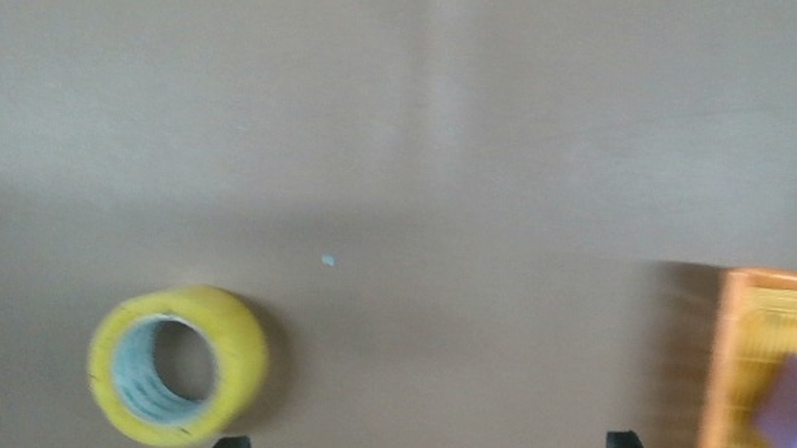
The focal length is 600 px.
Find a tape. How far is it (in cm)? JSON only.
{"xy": [132, 396], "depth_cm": 43.0}
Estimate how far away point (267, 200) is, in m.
0.462
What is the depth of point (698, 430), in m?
0.449
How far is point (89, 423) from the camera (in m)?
0.471
